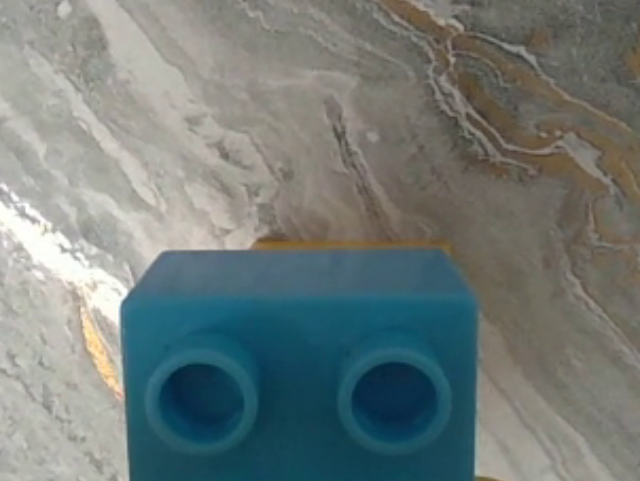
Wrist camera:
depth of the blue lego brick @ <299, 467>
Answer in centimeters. Approximately 7.6 centimeters.
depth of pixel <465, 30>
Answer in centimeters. Approximately 12.4 centimeters.
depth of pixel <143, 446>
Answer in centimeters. Approximately 7.6 centimeters.
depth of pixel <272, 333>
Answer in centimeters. Approximately 7.5 centimeters.
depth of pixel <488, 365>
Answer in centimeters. Approximately 13.7 centimeters.
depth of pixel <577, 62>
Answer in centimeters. Approximately 12.3 centimeters.
